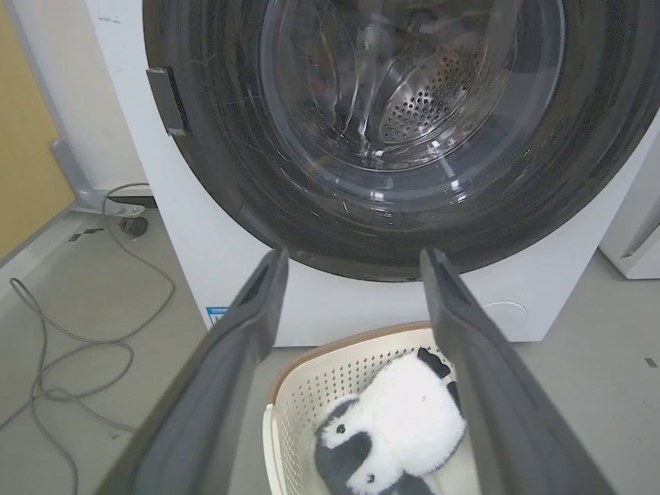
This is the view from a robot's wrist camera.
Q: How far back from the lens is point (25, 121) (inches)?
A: Around 32.5 inches
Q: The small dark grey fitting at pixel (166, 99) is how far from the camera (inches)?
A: Around 12.7 inches
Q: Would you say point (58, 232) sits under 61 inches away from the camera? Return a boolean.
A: True
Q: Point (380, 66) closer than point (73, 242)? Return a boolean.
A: True
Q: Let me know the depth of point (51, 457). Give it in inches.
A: Around 21.1 inches
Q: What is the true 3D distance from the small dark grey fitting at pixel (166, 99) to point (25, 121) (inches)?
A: Around 30.7 inches
